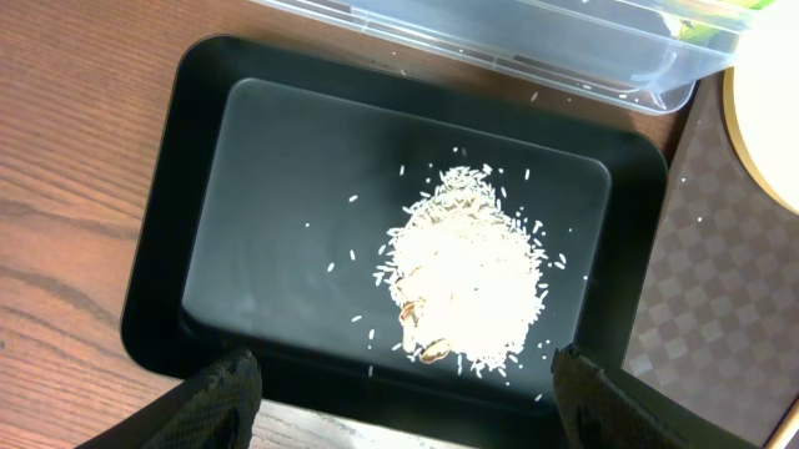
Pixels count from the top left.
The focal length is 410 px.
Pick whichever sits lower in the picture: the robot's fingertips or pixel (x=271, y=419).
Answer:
pixel (x=271, y=419)
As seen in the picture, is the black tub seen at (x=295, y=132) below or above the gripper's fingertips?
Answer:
above
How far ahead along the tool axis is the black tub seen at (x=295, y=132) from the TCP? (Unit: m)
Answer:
0.181 m
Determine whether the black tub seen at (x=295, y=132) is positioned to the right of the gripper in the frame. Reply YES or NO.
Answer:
NO
